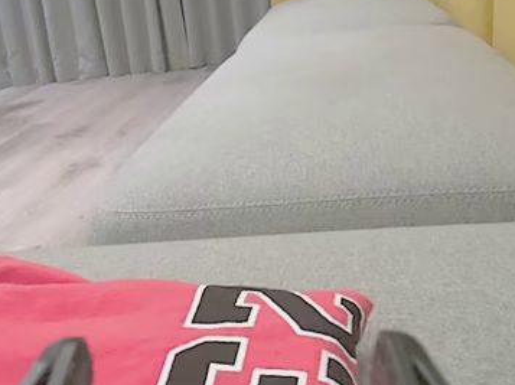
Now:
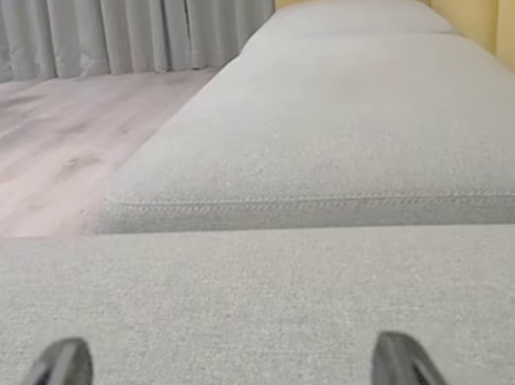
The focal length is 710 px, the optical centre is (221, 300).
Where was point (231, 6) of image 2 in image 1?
[227, 4]
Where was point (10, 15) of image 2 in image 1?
[7, 21]
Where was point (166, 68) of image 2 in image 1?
[164, 68]
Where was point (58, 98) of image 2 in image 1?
[57, 103]
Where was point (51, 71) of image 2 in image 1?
[49, 75]
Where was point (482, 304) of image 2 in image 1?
[473, 311]
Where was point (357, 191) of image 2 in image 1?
[350, 191]
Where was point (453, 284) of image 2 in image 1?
[444, 290]
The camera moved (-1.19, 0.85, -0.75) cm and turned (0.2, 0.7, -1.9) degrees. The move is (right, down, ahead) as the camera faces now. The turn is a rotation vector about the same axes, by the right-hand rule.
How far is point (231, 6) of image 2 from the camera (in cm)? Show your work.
Match in image 1: (227, 4)
Lens distortion: small
Without the rotation = (227, 4) rotated by (-0.2, -0.7, 1.9) degrees = (228, 7)
Disparity in x = 228 − 231 = -3 px, too small to triangulate
Depth by eye ≈ 362.8 cm
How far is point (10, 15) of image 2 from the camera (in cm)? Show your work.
Match in image 1: (7, 21)
Lens distortion: small
Without the rotation = (7, 21) rotated by (-0.2, -0.7, 1.9) degrees = (7, 16)
Disparity in x = 7 − 10 = -3 px, too small to triangulate
Depth by eye ≈ 381.3 cm
